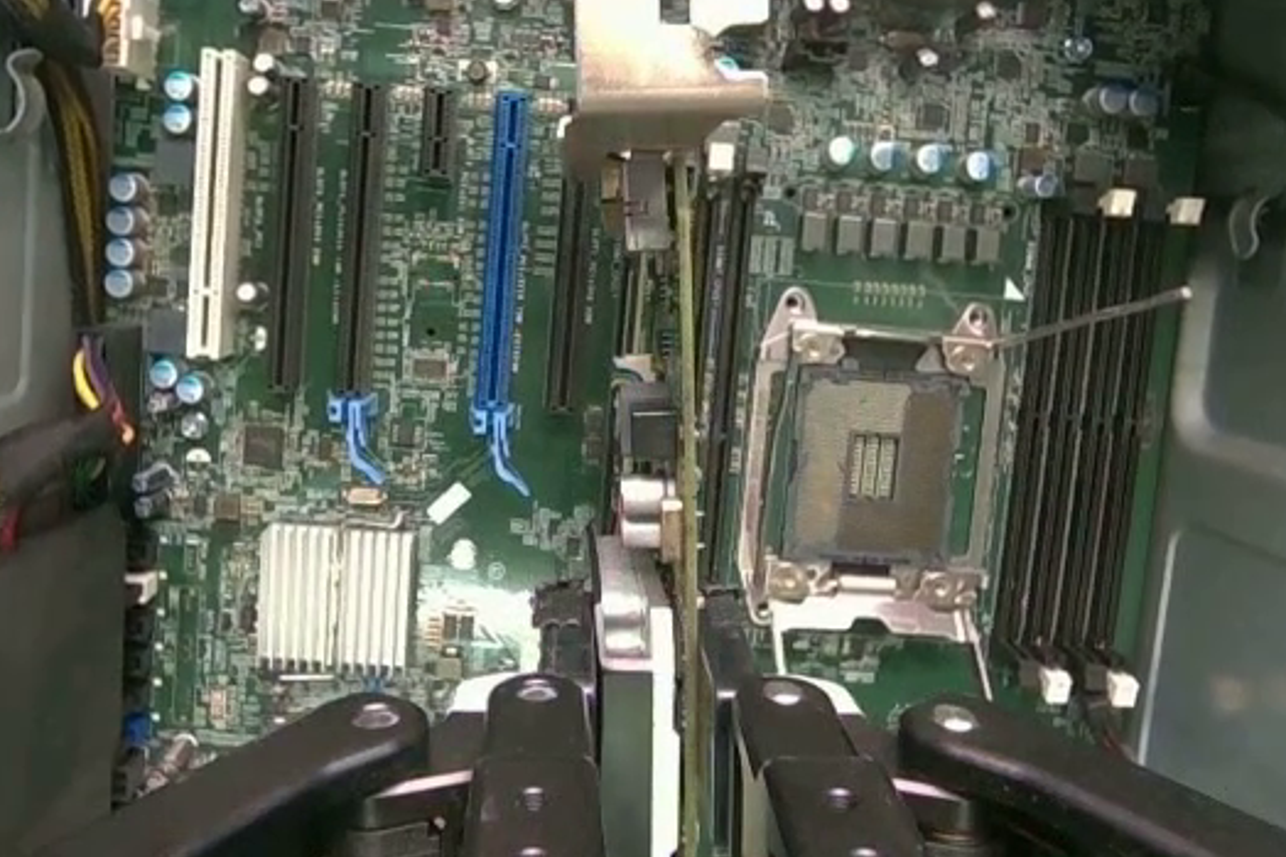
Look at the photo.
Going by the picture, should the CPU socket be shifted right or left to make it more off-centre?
Right.
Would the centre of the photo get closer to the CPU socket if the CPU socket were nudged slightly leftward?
Yes.
